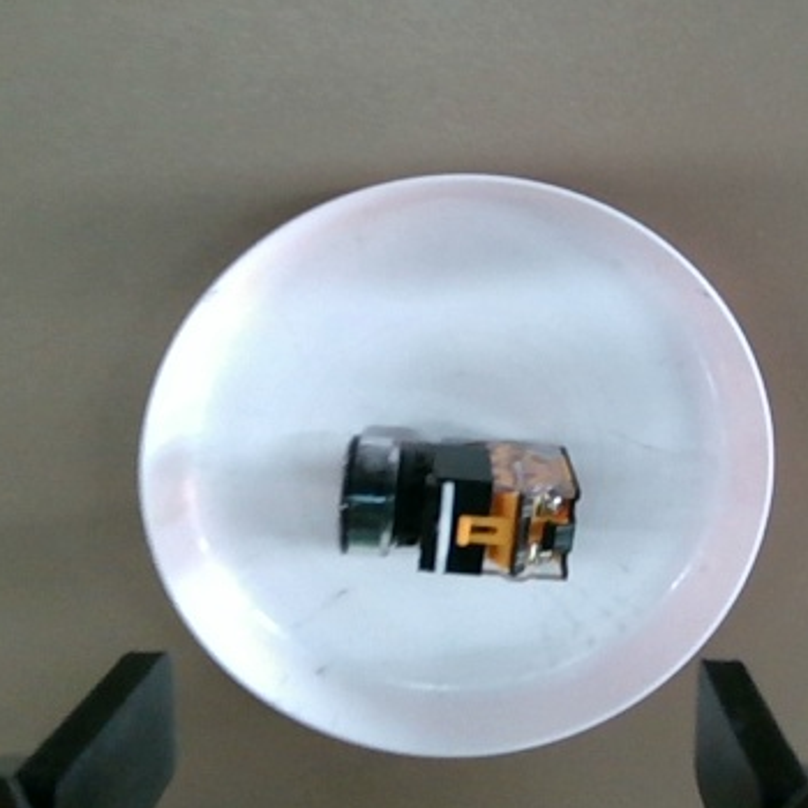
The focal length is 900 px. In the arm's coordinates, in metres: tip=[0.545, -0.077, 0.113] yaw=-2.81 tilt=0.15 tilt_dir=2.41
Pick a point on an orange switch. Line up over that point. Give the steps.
Orange switch: at (458, 504)
Going straight down, the gripper lands at: (436, 502)
Offset right in the picture ≈ 0.006 m
Offset up in the picture ≈ -0.001 m
Picture right, in the arm's axes = (cos(yaw), sin(yaw)) = (cos(-2.81), sin(-2.81)) = (-0.946, -0.326)
Picture up, in the arm's axes = (-sin(yaw), cos(yaw)) = (0.326, -0.946)
Move = offset right × picture right + offset up × picture up = 0.006 × (-0.946, -0.326) + (-0.001) × (0.326, -0.946) = (-0.006, -0.001) m
Goal = tip + move = (0.545, -0.077) + (-0.006, -0.001) = (0.539, -0.078) m
Length of the move = √((-0.006)² + (-0.001)²) = 0.006 m
Lined up to begin with (within 0.02 m)? 0.006 < 0.02, so yes
